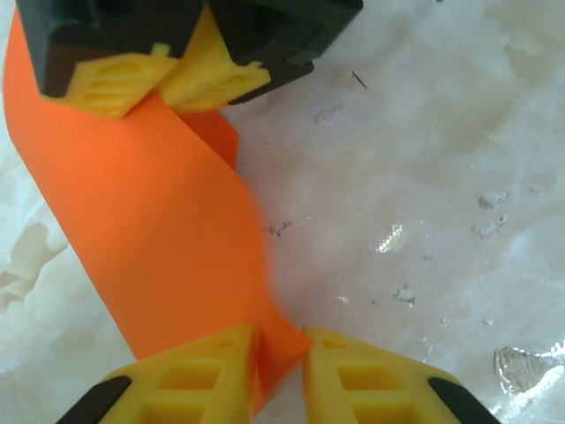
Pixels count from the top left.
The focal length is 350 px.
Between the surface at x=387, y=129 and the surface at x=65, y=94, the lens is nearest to the surface at x=65, y=94.
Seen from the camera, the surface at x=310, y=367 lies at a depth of 0.073 meters.
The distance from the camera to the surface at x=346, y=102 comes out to 0.146 meters.
